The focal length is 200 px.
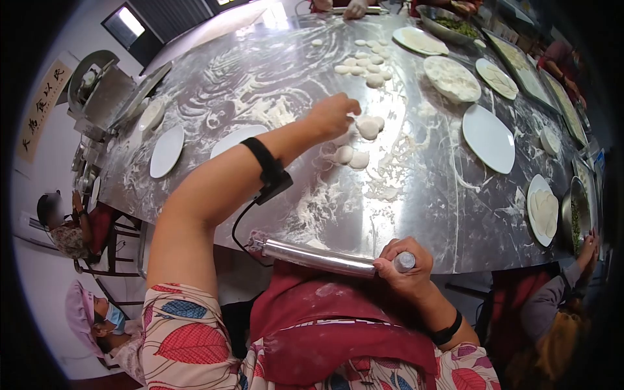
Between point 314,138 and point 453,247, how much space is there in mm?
337

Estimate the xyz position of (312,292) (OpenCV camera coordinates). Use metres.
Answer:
(-0.006, 0.185, 0.372)

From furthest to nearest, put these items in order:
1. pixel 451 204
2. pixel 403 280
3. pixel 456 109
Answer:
pixel 456 109
pixel 451 204
pixel 403 280

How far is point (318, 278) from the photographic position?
396mm

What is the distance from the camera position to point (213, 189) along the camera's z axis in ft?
0.618

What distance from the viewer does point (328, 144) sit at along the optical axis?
418 mm

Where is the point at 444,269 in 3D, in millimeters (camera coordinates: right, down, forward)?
(253, 135, 314)

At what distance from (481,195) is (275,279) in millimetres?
529

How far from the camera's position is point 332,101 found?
31.0 centimetres

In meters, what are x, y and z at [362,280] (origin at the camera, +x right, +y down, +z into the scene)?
(0.102, 0.174, 0.402)

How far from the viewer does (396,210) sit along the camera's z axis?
1.182 feet

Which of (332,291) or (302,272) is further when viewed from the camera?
(302,272)

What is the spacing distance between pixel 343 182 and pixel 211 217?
26.3 cm

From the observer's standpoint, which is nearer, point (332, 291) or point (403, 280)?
point (403, 280)

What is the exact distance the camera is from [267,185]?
0.269m

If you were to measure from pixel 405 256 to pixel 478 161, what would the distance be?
345 millimetres

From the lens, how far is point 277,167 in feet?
0.872

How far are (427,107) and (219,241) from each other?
1.937ft

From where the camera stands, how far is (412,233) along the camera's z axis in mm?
345

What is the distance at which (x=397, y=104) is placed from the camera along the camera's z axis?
0.414m

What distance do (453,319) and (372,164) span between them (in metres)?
0.340

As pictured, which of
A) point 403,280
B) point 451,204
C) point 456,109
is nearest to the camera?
point 403,280
